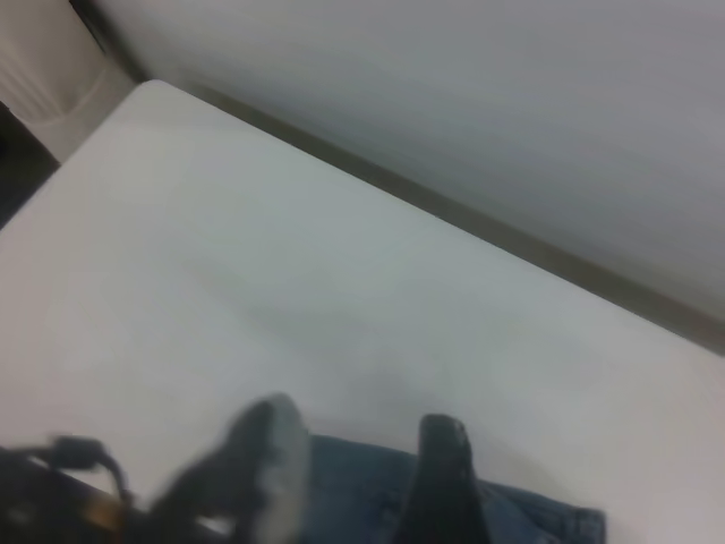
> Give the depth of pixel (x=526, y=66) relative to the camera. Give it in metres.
0.460 metres or so.
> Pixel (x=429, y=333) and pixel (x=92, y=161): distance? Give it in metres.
That's roughly 0.472 metres.
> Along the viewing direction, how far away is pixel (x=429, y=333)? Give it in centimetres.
It's about 57.0 centimetres away.
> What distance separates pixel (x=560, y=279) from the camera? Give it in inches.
Somewhere near 22.1 inches.
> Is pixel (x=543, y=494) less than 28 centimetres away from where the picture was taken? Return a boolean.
false
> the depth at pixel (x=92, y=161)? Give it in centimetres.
80.4 centimetres.
